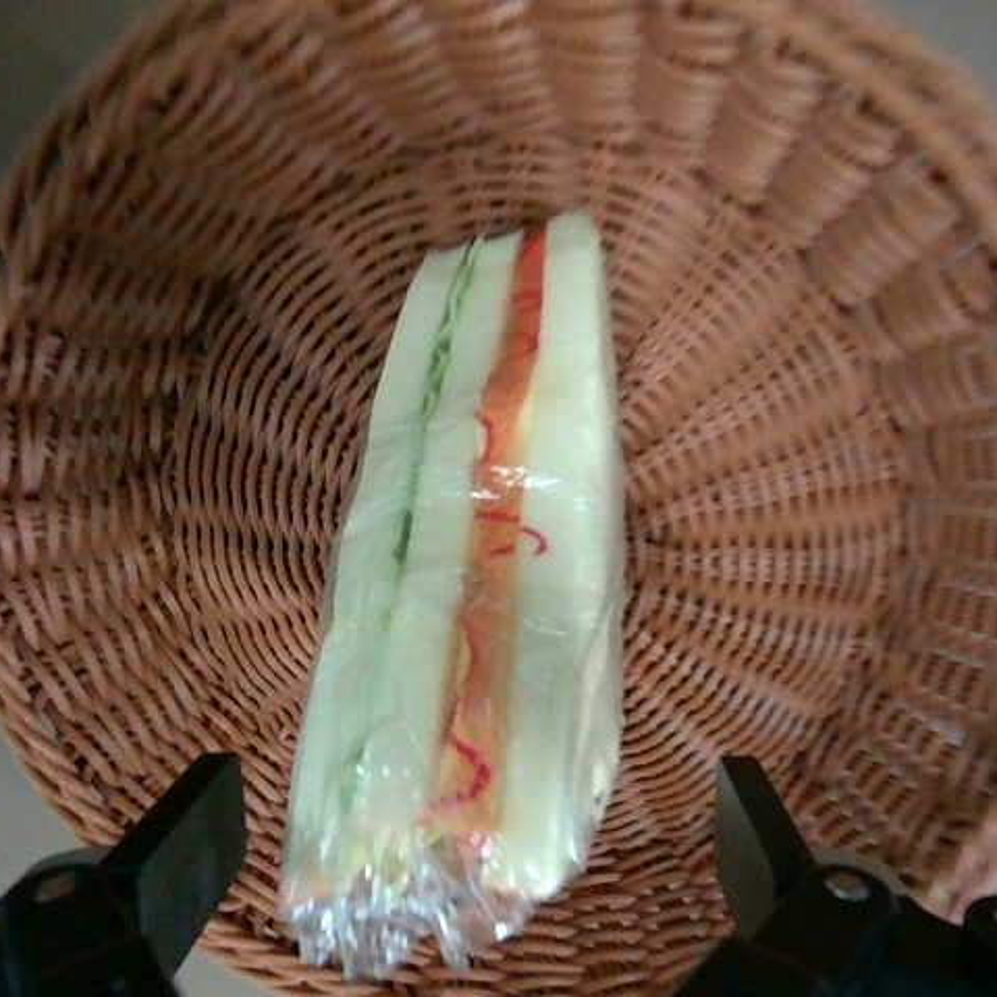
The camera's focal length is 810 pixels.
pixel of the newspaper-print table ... no newspaper-print table in this image
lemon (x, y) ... not in the image
